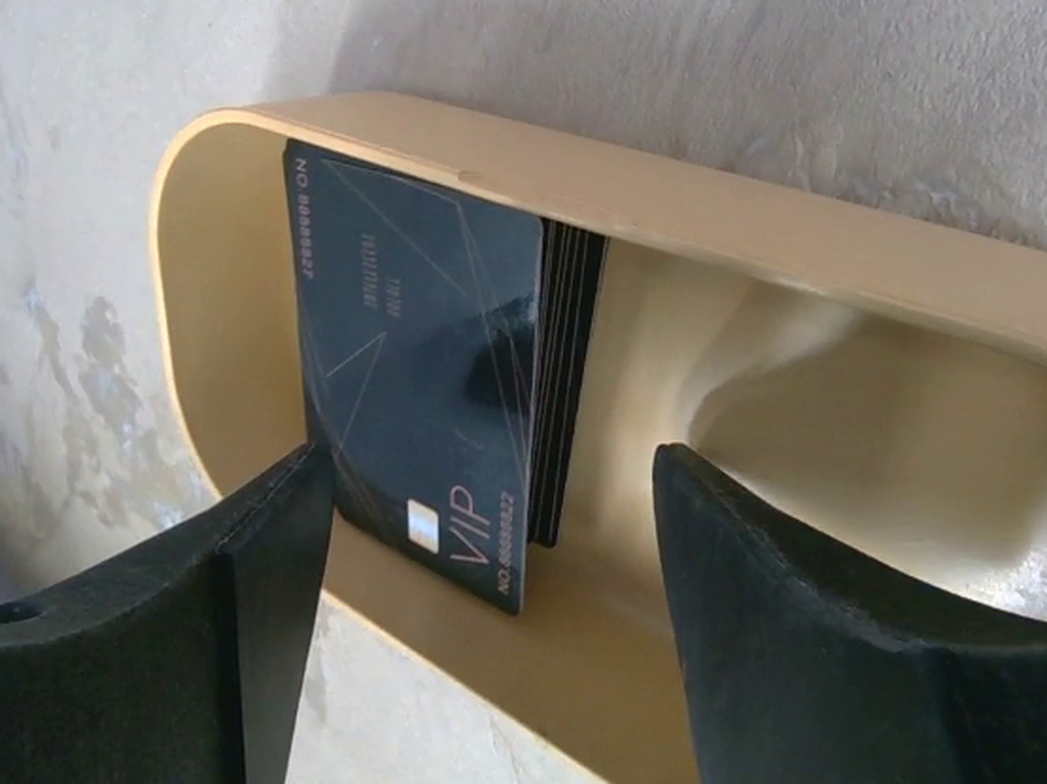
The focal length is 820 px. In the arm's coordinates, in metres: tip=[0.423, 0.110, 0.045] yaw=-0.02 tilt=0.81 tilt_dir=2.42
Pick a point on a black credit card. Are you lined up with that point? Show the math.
Black credit card: pixel (443, 280)
Where the gripper would land, going straight down: (504, 454)
Offset right in the image ≈ -0.012 m
Offset up in the image ≈ 0.032 m
Image right, in the arm's axes = (cos(yaw), sin(yaw)) = (cos(-0.02), sin(-0.02)) = (1.000, -0.020)
Image up, in the arm's axes = (-sin(yaw), cos(yaw)) = (0.020, 1.000)
Move = offset right × image right + offset up × image up = -0.012 × (1.000, -0.020) + 0.032 × (0.020, 1.000) = (-0.011, 0.032) m
New position = tip + move = (0.423, 0.110) + (-0.011, 0.032) = (0.412, 0.142) m
Distance to move = √((-0.011)² + 0.032²) = 0.034 m
Lined up (within 0.02 m)? 0.034 ≥ 0.02, so no
